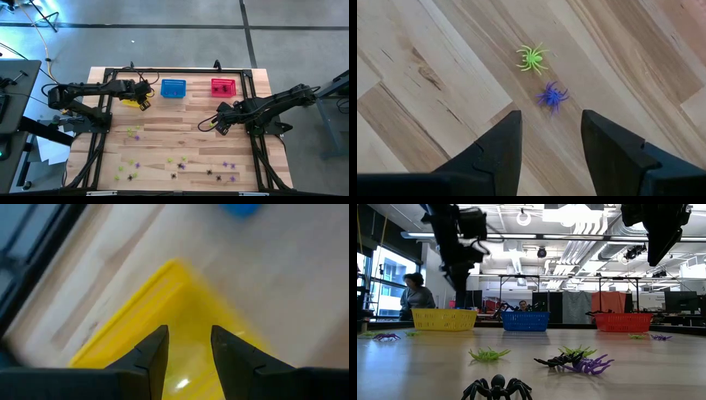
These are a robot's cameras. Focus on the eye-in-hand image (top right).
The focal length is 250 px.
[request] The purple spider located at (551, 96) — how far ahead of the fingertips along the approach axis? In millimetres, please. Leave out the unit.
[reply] 140
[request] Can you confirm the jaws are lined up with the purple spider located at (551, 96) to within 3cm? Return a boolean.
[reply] False
